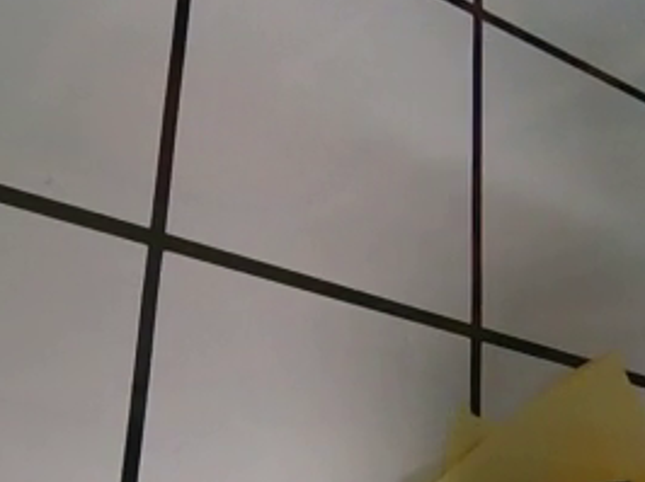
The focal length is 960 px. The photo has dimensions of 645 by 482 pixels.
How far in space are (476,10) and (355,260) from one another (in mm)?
100

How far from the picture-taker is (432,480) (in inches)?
9.62

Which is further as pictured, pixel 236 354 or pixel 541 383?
pixel 541 383

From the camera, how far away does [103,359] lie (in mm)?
194

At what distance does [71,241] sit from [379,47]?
0.371 ft

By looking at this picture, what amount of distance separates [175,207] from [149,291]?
2.2 centimetres

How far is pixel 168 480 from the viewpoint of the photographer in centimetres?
19.7

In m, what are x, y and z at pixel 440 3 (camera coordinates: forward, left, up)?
(0.291, -0.033, 0.069)

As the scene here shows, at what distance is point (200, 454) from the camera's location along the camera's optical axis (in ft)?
0.67

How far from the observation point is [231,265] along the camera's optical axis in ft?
0.73

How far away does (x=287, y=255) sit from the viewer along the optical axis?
23.2 centimetres

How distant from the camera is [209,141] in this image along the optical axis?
225 mm

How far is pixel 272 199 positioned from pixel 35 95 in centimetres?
6.3

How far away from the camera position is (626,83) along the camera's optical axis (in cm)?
34.3

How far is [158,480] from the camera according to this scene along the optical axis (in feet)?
0.64

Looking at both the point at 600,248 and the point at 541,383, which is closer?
the point at 541,383

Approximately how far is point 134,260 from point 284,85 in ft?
0.22

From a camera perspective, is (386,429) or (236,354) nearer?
(236,354)

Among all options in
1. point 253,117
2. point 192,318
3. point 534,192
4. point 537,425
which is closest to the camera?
point 192,318

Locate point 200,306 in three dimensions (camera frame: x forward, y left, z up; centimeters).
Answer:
(21.3, 2.8, -1.5)

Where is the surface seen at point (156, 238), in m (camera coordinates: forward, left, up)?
(0.210, 0.037, 0.000)

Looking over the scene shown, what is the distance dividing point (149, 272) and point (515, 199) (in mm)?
127

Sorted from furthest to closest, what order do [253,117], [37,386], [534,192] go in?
[534,192] → [253,117] → [37,386]
